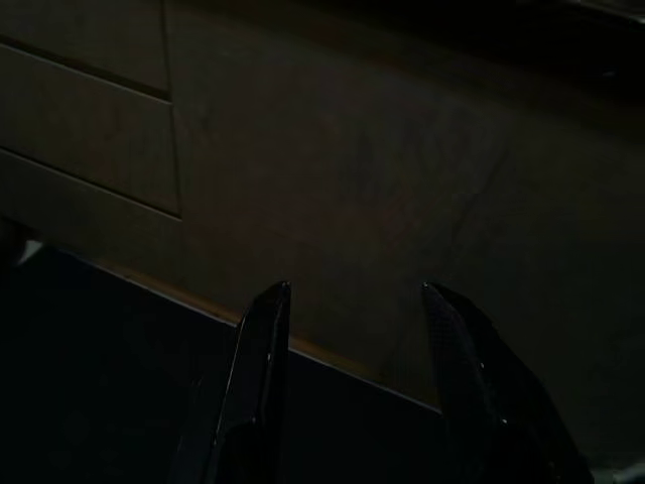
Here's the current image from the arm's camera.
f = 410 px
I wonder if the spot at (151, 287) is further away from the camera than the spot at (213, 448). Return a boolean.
true
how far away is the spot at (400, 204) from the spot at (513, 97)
Somewhere around 7.5in.
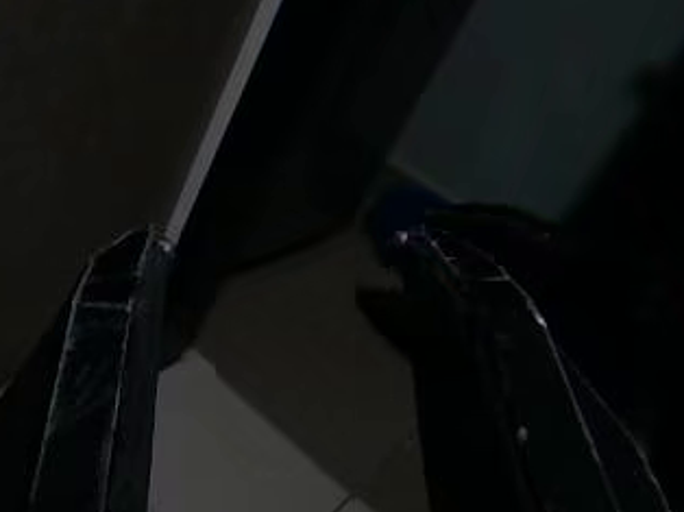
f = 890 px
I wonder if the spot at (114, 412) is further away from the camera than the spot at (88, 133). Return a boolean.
false
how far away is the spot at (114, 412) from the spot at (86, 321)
Somewhere around 0.5in.
